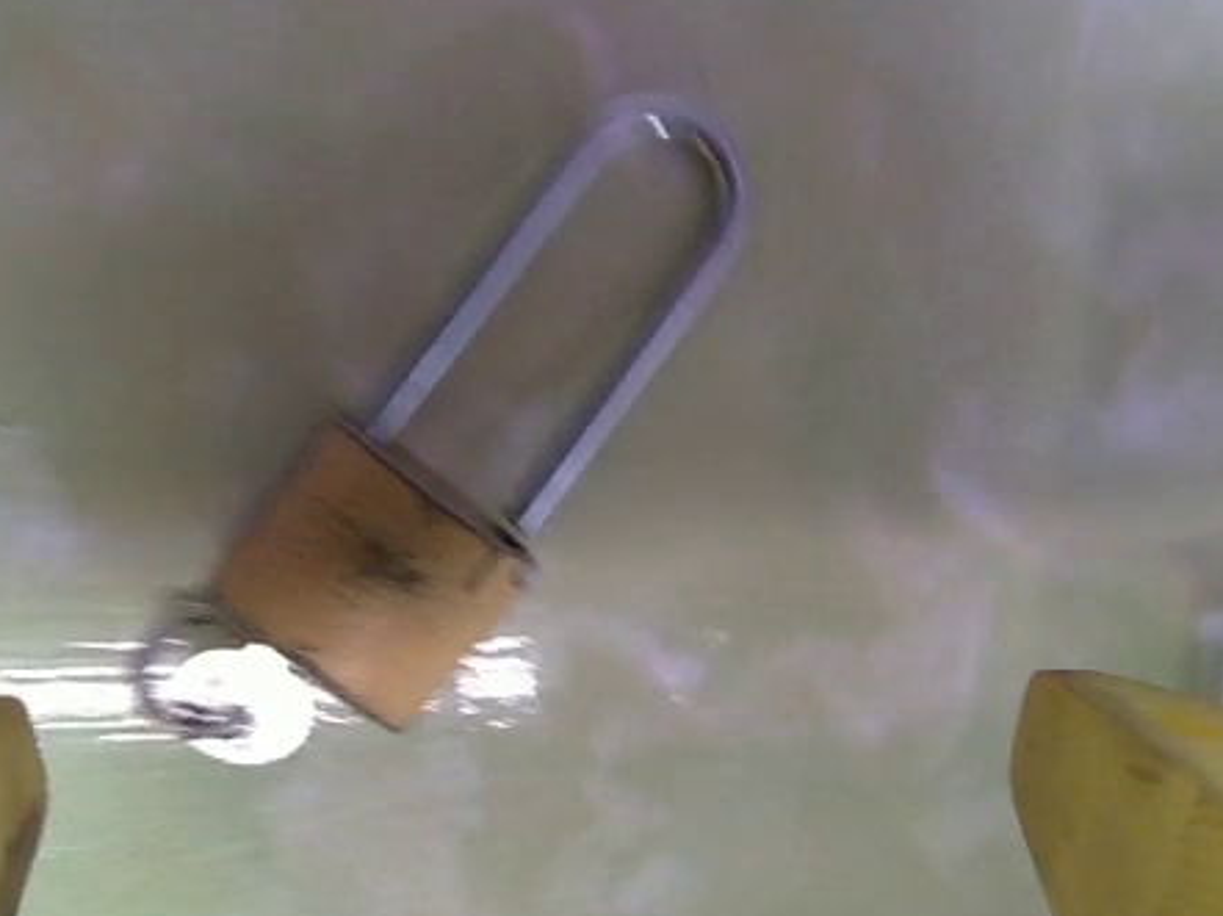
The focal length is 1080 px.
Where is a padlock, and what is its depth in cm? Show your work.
Position in the image: (366, 571)
Edges: (299, 667), (718, 127)
Apparent span = sqrt((718 - 299)^2 + (667 - 127)^2) = 683 px
Actual span ≈ 8.1 cm
Depth = focal length * actual span / apparent span = 1080 * 8.1 / 683 = 12.8 cm
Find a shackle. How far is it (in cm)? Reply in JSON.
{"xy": [648, 120], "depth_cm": 13.2}
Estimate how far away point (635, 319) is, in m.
0.14
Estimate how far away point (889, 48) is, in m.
0.13
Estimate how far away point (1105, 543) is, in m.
0.14
